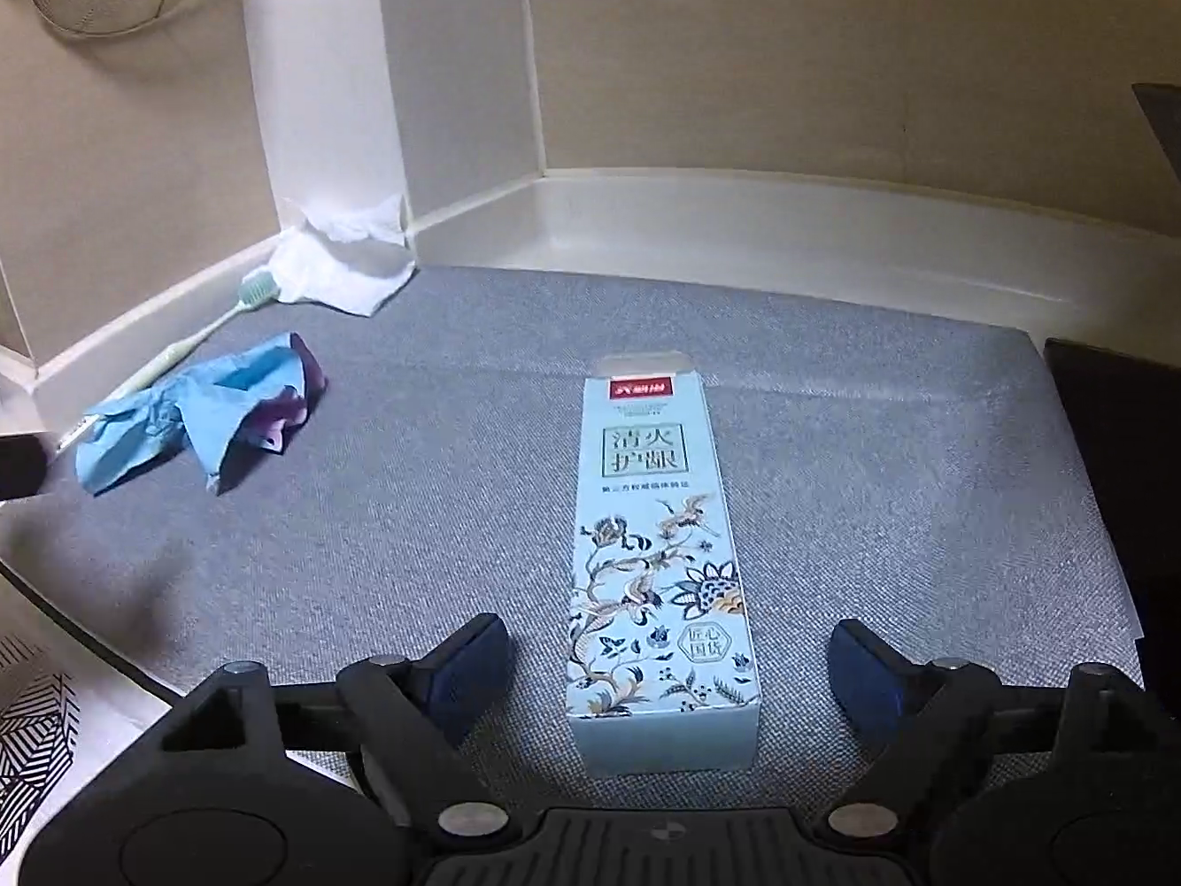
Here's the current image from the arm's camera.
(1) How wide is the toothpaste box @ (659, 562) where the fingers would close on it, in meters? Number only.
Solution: 0.035
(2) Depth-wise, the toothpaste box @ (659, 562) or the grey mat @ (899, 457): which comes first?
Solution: toothpaste box
